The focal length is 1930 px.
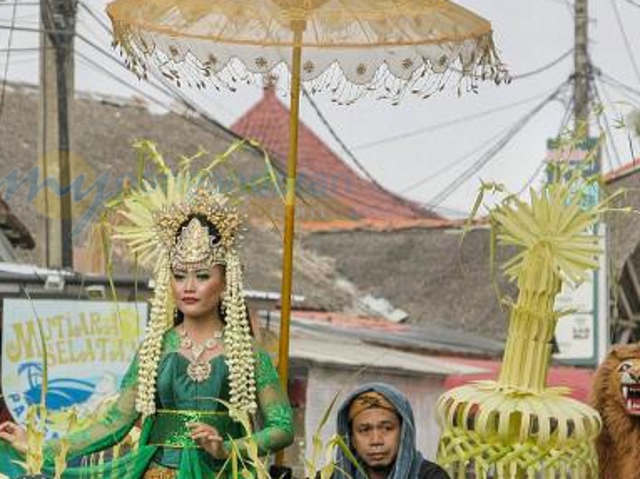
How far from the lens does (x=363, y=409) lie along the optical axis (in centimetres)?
714

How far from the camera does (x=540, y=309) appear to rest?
7720 mm

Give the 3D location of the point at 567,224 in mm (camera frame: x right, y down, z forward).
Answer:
(975, -58, 7681)

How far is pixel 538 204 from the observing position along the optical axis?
25.3 feet

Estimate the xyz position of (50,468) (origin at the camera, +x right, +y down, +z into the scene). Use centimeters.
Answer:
(-110, 94, 784)

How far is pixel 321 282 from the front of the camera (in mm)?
26419

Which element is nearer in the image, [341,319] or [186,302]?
[186,302]

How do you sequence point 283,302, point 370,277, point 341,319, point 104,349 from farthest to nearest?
point 370,277
point 341,319
point 104,349
point 283,302

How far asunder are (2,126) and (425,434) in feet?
28.5

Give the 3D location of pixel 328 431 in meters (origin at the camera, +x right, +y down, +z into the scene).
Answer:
(0.06, 1.43, 14.31)

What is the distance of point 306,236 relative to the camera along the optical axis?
96.0ft

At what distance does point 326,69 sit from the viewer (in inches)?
355

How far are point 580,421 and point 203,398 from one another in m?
1.53

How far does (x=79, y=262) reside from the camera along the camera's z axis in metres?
20.9

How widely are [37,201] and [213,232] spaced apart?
8553 millimetres

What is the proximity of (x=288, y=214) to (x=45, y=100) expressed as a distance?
7445mm

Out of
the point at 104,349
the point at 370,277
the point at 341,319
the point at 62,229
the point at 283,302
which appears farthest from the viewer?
the point at 370,277

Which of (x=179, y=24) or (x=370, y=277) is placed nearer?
(x=179, y=24)

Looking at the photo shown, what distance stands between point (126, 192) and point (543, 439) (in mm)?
2128

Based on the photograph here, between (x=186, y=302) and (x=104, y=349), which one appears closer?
(x=186, y=302)

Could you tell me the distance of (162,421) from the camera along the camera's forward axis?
7949mm

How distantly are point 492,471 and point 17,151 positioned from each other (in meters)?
17.9

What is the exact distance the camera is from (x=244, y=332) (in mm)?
7951
